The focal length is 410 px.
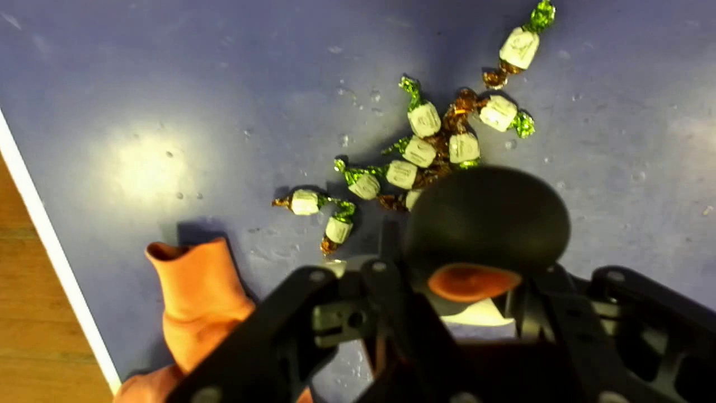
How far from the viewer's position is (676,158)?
0.287m

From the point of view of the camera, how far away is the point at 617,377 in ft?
0.244

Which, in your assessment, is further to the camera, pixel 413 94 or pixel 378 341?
pixel 413 94

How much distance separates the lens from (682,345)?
0.324 feet

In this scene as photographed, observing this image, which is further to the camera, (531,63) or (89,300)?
(89,300)

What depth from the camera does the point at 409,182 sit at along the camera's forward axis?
12.73 inches

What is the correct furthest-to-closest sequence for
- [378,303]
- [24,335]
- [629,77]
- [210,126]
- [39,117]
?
[24,335], [39,117], [210,126], [629,77], [378,303]

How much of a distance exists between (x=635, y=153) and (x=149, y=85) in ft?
1.238

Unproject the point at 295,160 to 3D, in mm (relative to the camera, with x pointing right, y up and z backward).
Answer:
(-56, 35, -343)

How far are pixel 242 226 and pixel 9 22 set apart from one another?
0.254m

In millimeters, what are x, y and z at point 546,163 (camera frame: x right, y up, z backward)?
(137, 29, -304)

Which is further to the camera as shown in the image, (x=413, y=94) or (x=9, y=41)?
(x=9, y=41)

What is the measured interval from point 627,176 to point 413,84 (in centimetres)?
16.9

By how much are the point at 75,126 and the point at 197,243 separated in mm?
150

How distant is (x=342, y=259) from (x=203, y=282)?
0.429ft

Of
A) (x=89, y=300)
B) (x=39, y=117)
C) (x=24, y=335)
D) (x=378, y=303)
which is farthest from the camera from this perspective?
(x=24, y=335)

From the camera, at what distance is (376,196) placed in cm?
34.1

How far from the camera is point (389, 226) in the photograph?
6.22 inches

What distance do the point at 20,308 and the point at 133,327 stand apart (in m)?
1.861

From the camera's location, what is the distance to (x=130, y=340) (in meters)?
0.480

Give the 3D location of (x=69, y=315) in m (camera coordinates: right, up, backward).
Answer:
(-1.264, -0.492, -1.780)

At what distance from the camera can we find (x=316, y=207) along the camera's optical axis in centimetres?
34.8

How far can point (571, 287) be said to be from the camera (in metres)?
0.114
